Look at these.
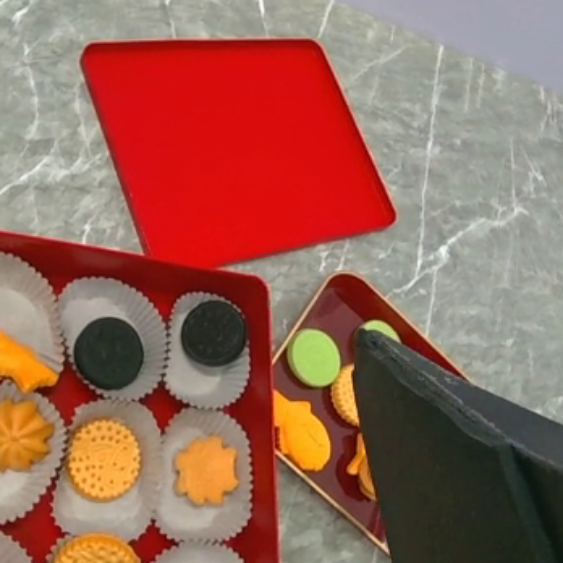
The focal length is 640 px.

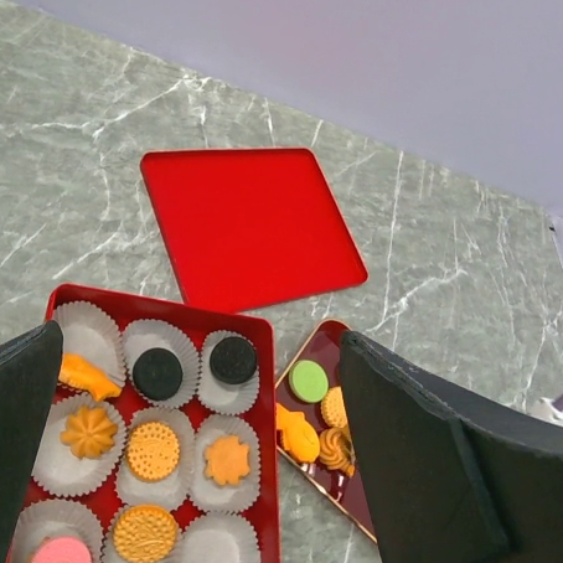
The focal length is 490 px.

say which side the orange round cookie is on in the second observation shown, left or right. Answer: Left.
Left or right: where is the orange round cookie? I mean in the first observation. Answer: Left.
